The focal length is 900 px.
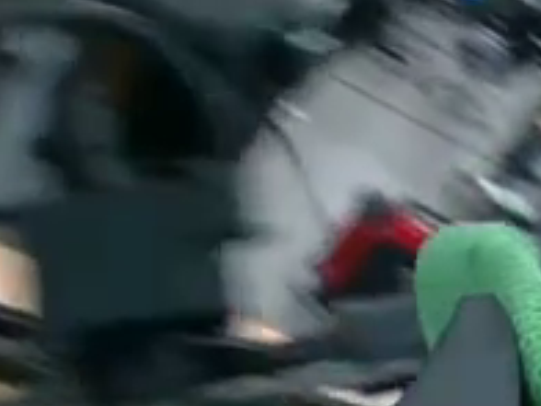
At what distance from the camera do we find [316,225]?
3486 millimetres

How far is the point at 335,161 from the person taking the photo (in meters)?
4.039

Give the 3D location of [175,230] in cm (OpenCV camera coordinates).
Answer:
(-2.8, 0.8, 28.4)

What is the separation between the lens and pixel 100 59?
28.8cm

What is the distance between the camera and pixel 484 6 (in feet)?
15.588

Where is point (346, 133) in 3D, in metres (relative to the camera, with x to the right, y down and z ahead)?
(0.392, -0.345, 4.439)

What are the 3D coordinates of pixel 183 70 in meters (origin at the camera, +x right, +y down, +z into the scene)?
(-0.025, -0.041, 0.281)

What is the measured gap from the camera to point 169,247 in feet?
0.928

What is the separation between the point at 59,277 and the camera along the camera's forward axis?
0.925ft

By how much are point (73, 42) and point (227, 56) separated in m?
0.050

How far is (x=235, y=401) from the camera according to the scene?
0.930ft

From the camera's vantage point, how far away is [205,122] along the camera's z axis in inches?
11.48

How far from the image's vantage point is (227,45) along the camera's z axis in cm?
27.8
